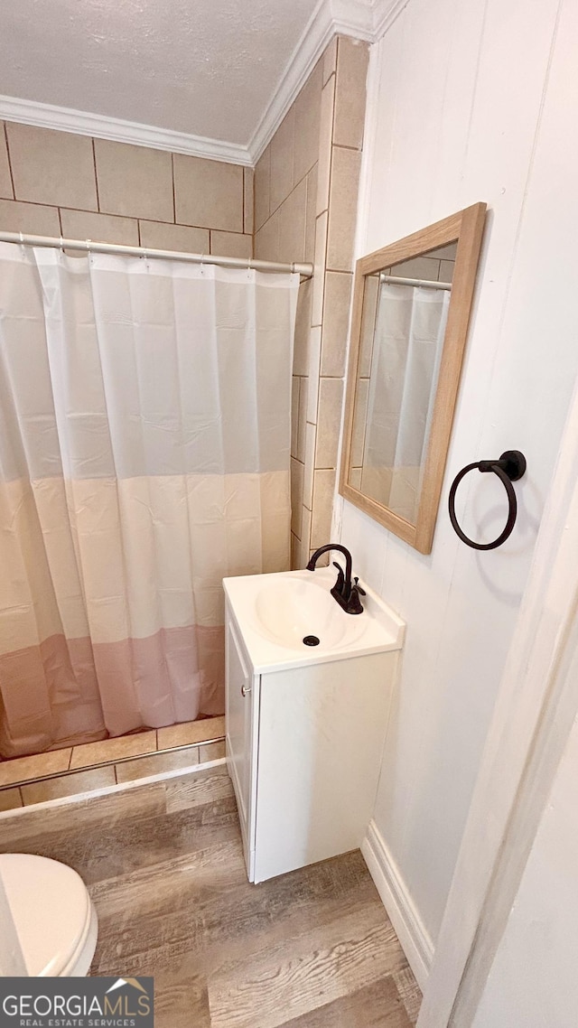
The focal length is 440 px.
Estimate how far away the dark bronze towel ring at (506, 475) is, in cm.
73.6
